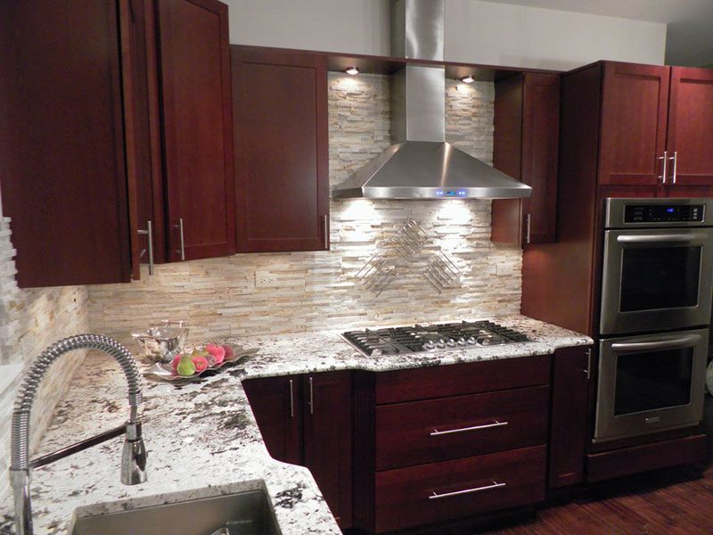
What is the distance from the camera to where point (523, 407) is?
8.38 feet

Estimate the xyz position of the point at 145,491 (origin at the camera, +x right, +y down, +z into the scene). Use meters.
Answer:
(-0.51, 0.54, 1.22)

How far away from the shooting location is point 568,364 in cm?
262

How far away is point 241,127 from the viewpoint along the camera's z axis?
2.37m

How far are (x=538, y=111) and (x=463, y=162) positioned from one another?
615mm

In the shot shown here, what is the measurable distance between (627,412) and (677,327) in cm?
55

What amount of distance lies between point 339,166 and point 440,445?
1.54m

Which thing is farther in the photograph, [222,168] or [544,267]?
[544,267]

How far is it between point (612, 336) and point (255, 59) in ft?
7.59

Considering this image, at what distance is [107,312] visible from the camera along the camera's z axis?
8.26 feet

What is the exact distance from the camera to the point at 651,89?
2668 mm

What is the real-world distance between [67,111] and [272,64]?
3.74 feet

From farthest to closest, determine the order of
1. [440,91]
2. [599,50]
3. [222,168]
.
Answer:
1. [599,50]
2. [440,91]
3. [222,168]

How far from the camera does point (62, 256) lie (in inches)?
59.2

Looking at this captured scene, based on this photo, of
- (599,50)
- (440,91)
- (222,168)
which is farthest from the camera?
(599,50)

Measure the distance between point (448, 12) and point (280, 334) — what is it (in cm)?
205

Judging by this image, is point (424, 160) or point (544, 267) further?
point (544, 267)

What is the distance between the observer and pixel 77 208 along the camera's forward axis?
1499 mm

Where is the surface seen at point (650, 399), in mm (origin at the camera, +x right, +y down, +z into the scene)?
(1639, 733, 2820)

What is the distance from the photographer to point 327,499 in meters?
2.33

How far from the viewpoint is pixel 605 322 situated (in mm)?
2678

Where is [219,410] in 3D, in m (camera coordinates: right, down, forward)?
(-0.47, 0.49, 1.74)

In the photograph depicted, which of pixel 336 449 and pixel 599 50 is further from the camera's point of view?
pixel 599 50
